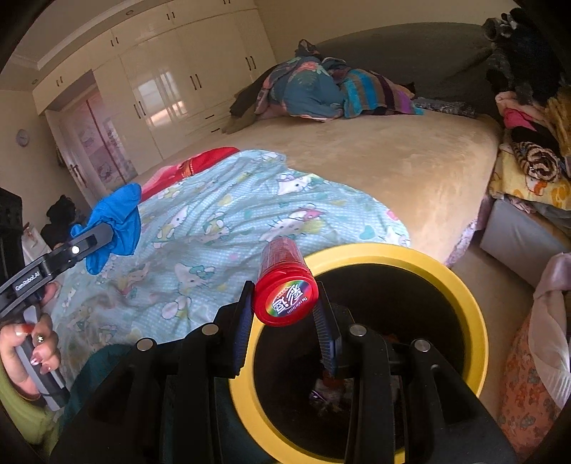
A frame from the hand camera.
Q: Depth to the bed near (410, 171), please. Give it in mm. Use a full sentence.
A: The bed near (410, 171) has a depth from the camera of 430 millimeters.
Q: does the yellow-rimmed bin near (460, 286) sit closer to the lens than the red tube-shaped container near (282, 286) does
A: No.
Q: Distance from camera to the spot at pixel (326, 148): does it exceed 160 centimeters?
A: No.
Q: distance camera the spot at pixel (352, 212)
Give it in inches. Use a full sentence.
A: In this image, the depth of the spot at pixel (352, 212) is roughly 14.3 inches.
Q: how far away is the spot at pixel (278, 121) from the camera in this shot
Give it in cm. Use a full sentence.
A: In this image, the depth of the spot at pixel (278, 121) is roughly 130.5 centimeters.
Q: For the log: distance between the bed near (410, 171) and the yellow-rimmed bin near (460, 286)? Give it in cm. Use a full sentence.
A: The direct distance between the bed near (410, 171) and the yellow-rimmed bin near (460, 286) works out to 33.6 centimeters.
